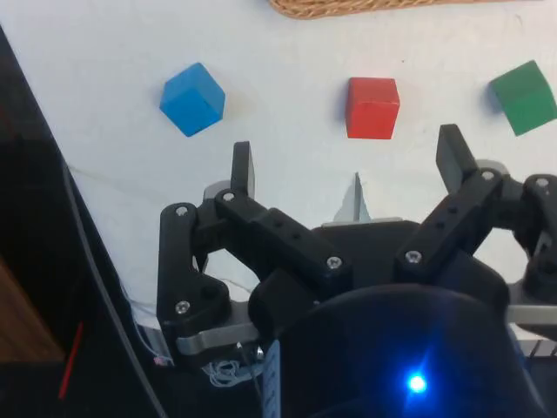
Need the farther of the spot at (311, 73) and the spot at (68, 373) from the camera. That's the spot at (68, 373).
